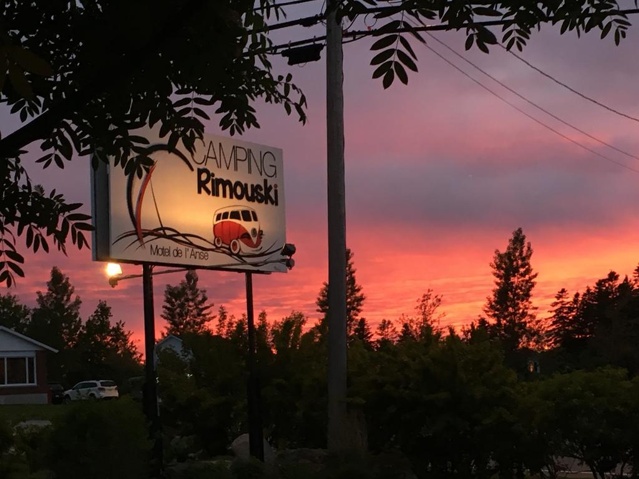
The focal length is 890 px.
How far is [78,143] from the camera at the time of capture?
591cm

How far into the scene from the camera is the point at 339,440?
42.1ft

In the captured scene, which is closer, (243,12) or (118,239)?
(243,12)

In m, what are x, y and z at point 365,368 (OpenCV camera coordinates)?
(0.69, 1.95, 13.40)

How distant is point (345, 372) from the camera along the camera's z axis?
13312 mm

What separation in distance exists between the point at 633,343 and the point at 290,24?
145ft

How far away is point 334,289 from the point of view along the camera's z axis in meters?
13.3

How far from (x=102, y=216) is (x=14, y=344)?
50.1 m

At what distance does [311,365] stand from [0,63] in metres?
12.8

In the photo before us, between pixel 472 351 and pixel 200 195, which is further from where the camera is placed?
pixel 200 195

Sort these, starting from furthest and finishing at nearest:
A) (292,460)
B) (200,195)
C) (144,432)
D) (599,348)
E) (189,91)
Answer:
1. (599,348)
2. (200,195)
3. (292,460)
4. (144,432)
5. (189,91)

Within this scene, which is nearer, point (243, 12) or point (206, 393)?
point (243, 12)

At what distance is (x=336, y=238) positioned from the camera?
13.5 m

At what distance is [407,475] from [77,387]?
44.1 metres

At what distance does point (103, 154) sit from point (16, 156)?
57cm

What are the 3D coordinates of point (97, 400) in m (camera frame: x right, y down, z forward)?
(-2.63, 1.90, 10.50)

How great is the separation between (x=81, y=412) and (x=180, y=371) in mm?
6355

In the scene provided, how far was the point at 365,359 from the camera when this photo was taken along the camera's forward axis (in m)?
13.5

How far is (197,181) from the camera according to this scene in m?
15.2

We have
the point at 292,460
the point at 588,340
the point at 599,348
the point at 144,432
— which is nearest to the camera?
the point at 144,432

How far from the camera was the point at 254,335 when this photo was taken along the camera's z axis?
50.3 ft

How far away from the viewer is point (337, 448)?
1256 centimetres

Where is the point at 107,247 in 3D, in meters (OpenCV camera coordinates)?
(-3.27, 0.13, 13.66)
